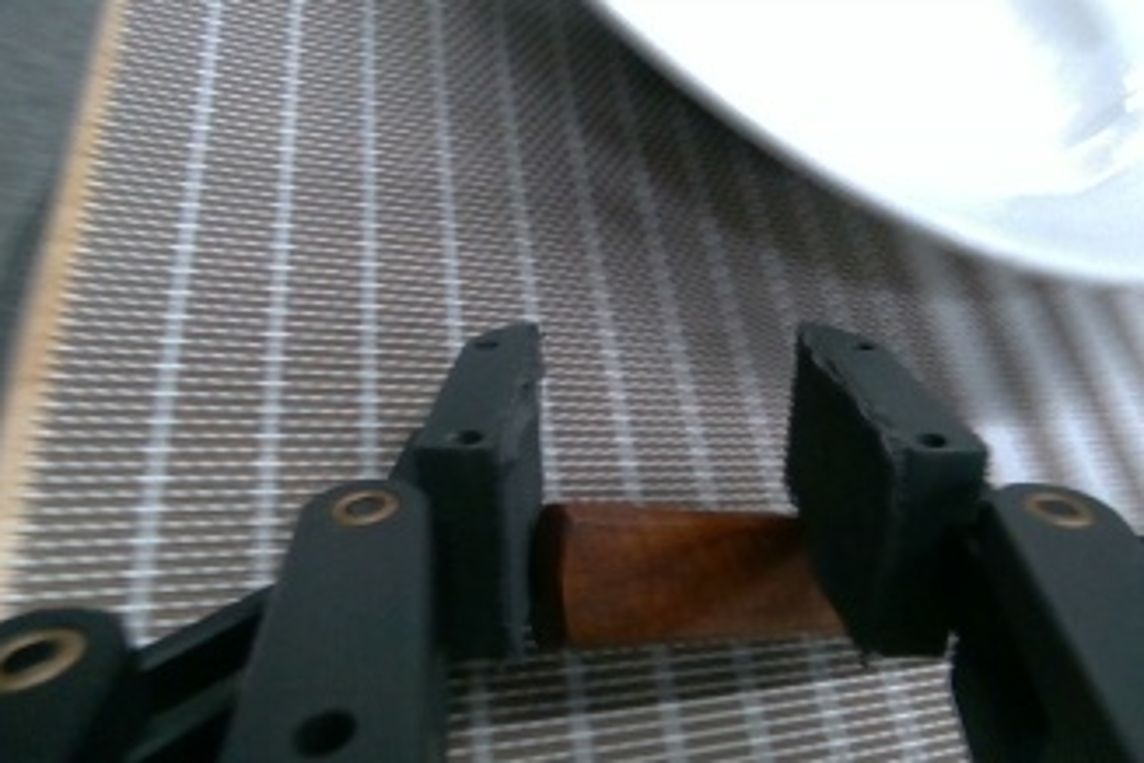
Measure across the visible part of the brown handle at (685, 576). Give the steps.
Actual size: about 1.5 cm
Opposite edges: (685, 512), (685, 638)
Size in pixels = 638 - 512 = 126 px
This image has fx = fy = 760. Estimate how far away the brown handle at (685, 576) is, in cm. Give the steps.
Distance from the camera = focal length * actual size / size in pixels = 760 * 1.5 / 126 = 9.0 cm
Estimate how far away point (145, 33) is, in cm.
12.2
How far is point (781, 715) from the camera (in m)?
0.11
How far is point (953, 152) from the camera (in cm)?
18.3
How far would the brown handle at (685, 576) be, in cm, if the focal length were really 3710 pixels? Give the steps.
Distance from the camera = focal length * actual size / size in pixels = 3710 * 1.5 / 126 = 44.2 cm
